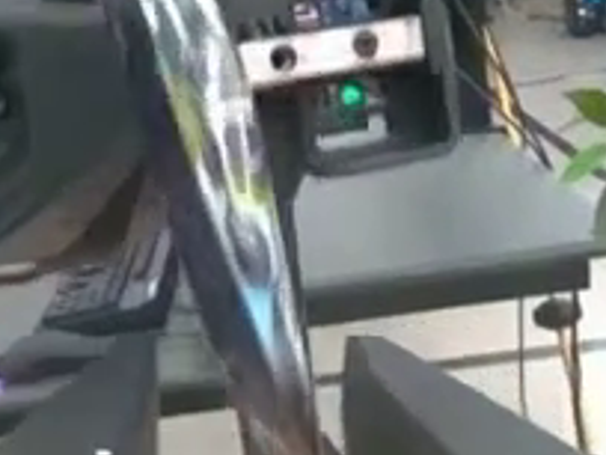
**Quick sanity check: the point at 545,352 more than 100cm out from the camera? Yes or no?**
Yes

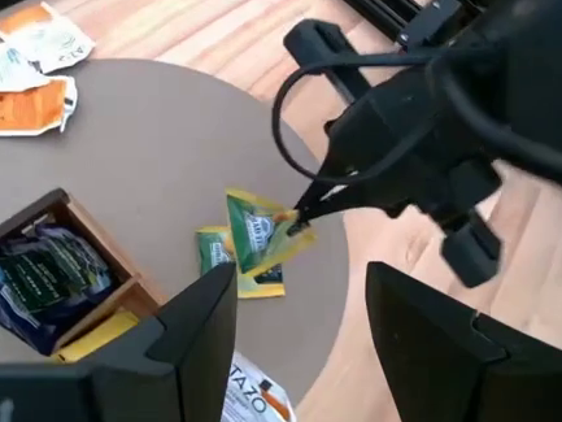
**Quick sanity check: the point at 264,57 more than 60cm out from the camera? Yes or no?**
No

